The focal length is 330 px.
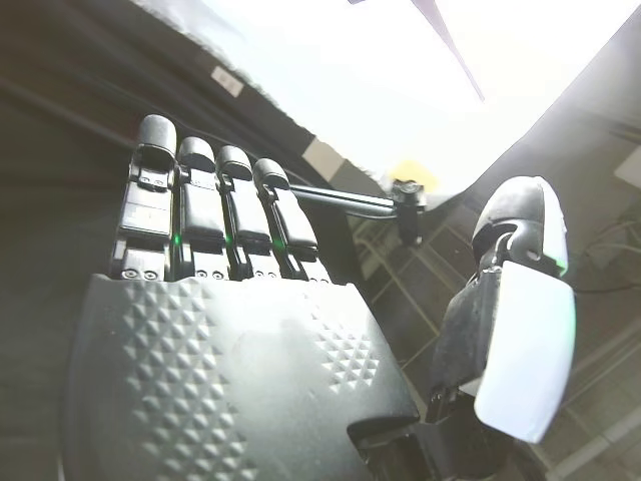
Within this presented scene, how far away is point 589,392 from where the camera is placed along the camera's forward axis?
1868 mm

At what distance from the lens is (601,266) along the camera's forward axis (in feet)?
6.44

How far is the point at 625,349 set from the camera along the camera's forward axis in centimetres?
184.4

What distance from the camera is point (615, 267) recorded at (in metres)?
1.93

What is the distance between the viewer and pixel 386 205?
519 millimetres
